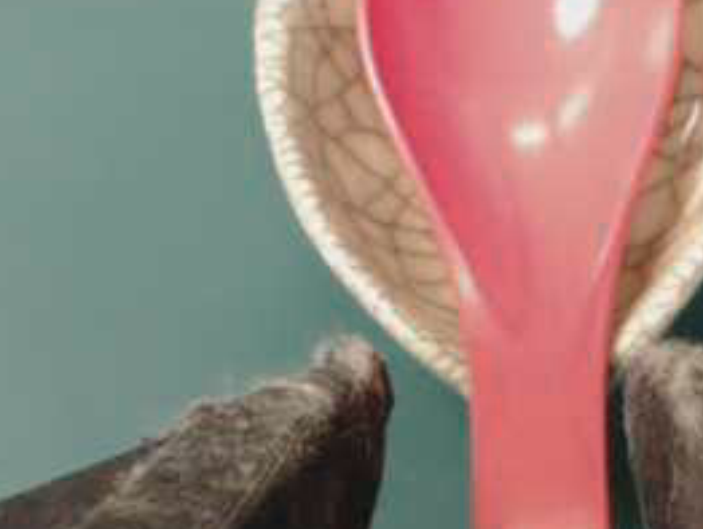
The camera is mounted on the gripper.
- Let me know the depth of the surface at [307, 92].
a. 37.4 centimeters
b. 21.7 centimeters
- b. 21.7 centimeters
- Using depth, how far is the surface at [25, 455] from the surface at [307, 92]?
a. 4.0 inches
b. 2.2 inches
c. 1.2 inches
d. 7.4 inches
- b. 2.2 inches
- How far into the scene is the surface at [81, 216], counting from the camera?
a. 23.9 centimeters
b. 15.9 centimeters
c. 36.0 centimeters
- a. 23.9 centimeters
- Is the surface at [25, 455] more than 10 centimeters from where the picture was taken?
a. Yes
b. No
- a. Yes
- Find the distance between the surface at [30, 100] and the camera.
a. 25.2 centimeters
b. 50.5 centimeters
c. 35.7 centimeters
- a. 25.2 centimeters
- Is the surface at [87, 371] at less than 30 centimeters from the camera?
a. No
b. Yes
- b. Yes
